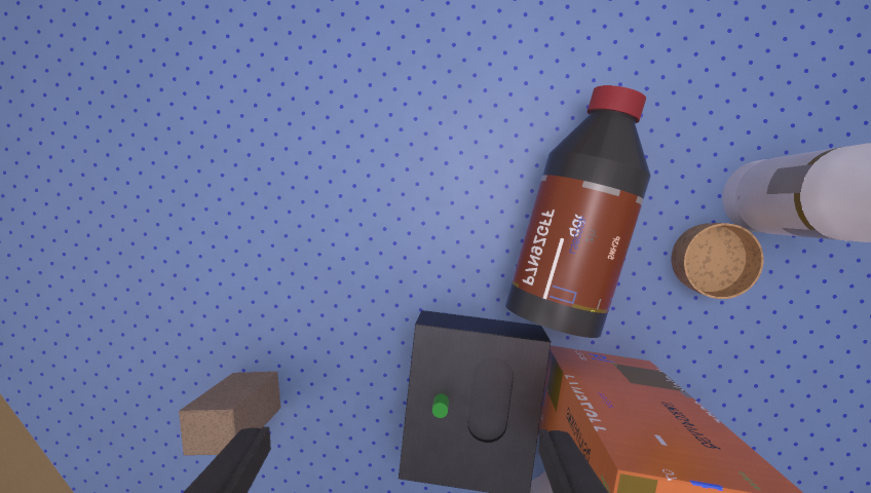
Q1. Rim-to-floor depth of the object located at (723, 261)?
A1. 15 mm

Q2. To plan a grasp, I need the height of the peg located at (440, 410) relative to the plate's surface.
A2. 13 mm

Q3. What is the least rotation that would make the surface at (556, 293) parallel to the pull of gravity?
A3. 73°

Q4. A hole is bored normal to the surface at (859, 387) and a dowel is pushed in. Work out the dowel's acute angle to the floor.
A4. 90°

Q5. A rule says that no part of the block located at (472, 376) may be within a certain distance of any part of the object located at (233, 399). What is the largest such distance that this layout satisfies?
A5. 93 mm

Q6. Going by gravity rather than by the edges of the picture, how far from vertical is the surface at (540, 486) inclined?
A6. 0°

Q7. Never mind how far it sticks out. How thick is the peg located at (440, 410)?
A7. 9 mm

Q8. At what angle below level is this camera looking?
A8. 83°

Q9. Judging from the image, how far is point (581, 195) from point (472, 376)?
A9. 125 mm

